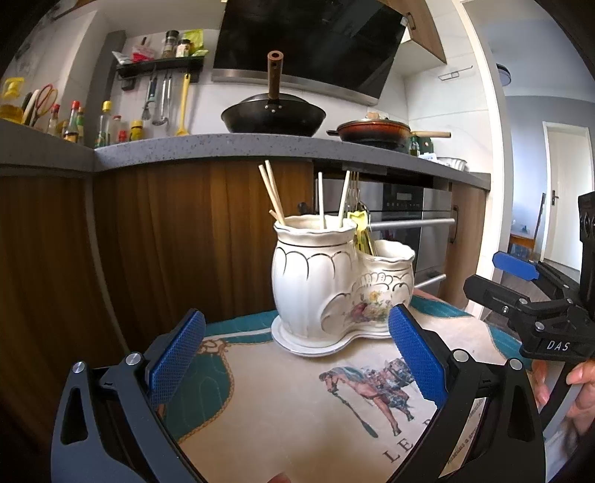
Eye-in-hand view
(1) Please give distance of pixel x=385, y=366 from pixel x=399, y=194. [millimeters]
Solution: 502
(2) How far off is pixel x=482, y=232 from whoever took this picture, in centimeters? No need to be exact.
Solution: 92
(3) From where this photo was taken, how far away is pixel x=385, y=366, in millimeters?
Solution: 219
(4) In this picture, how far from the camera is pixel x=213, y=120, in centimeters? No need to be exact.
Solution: 83
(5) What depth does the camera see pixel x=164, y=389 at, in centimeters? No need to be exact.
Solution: 6
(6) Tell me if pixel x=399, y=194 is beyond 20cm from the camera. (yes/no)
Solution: yes
